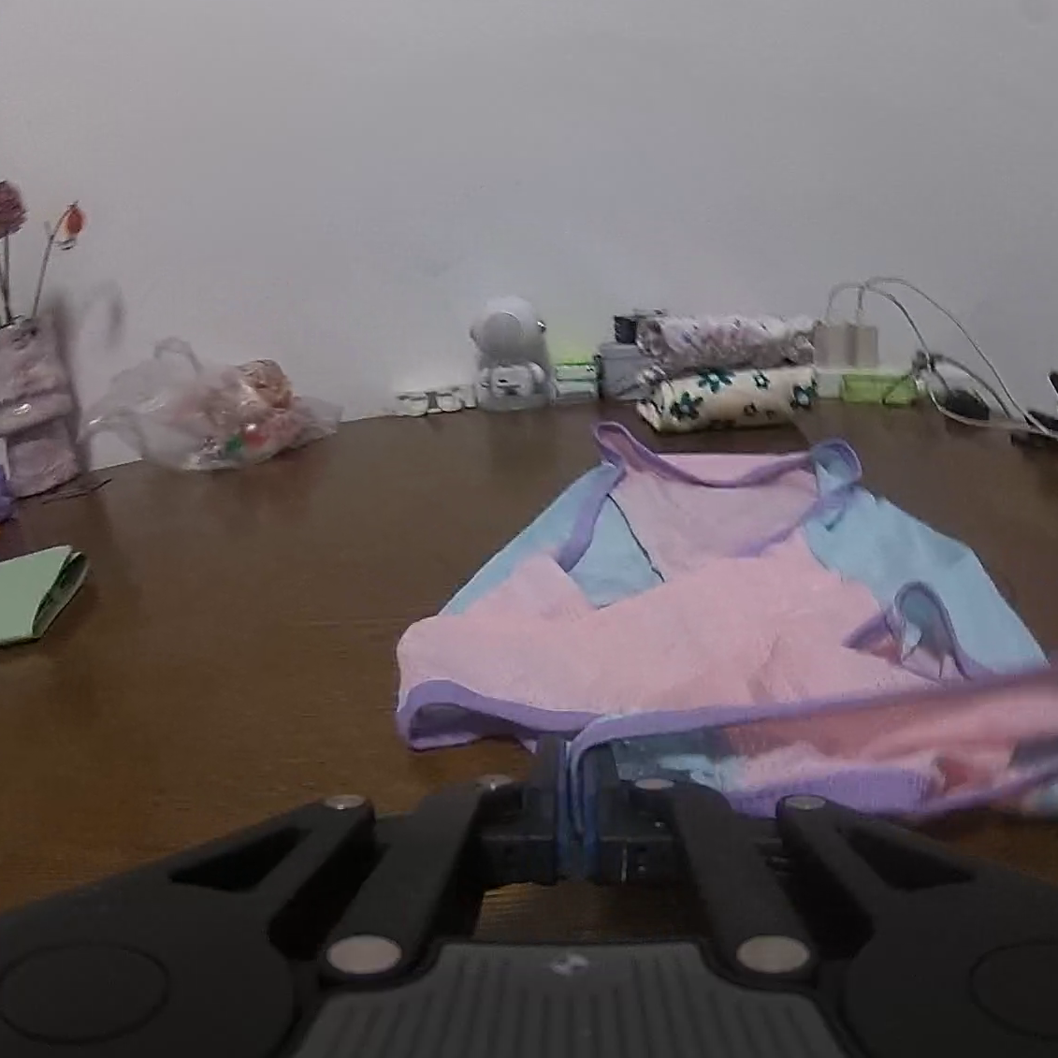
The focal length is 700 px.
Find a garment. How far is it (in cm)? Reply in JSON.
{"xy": [719, 398], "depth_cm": 59.1}
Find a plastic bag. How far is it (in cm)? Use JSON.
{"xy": [189, 415], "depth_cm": 65.8}
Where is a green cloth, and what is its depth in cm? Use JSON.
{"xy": [7, 601], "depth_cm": 35.5}
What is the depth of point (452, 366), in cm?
82.6
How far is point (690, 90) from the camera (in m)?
0.684
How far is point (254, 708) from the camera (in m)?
0.271
